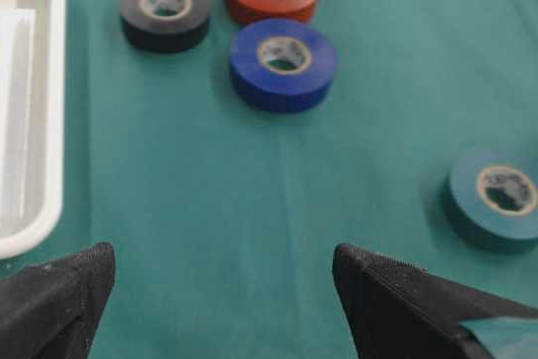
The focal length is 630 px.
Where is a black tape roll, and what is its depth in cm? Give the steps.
Location: (156, 25)
Edges: (122, 26), (208, 26)
Span in the image = 208 - 122 = 86 px
Physical span ≈ 6.2 cm
Depth = focal length · physical span / span in the image = 630 · 6.2 / 86 = 45.4 cm
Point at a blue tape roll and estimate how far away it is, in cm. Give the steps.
Location: (285, 63)
Edges: (232, 65), (337, 65)
Span in the image = 337 - 232 = 105 px
Physical span ≈ 7.3 cm
Depth = focal length · physical span / span in the image = 630 · 7.3 / 105 = 43.8 cm
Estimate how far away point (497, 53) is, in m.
0.480
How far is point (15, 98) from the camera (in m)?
0.420
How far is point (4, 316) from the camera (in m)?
0.105
